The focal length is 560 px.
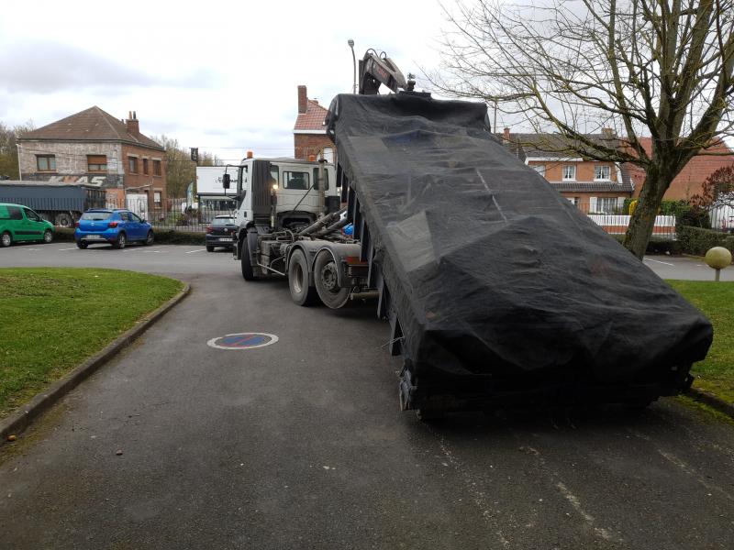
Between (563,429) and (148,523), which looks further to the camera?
(563,429)

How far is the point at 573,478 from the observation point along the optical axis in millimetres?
3617

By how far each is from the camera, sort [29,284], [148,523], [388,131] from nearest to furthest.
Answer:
1. [148,523]
2. [388,131]
3. [29,284]

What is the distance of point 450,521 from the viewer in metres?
3.13

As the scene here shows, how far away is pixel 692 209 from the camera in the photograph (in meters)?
25.3

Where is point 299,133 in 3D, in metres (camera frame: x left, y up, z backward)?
(5.07, 10.65, -41.84)

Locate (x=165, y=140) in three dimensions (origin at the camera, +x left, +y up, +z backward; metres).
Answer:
(27.55, 18.39, -76.19)

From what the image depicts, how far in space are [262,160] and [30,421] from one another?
26.8 feet

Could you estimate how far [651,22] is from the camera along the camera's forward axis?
6672mm

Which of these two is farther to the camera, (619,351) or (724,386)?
(724,386)

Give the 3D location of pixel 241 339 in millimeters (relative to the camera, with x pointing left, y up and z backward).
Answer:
(1696, -876, -7543)

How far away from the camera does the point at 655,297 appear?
4383 mm

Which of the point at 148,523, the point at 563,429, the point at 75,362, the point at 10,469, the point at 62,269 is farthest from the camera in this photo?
the point at 62,269

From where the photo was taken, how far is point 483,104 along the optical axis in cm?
796

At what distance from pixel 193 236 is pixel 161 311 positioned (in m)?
19.6

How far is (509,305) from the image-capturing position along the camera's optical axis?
13.0 ft

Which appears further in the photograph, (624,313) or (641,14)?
(641,14)

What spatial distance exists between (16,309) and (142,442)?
506cm

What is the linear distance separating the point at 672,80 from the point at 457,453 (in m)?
5.58

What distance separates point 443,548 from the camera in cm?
288

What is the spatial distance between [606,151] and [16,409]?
777 centimetres

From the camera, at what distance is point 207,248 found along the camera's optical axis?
23844mm

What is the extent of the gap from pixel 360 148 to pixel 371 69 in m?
3.74
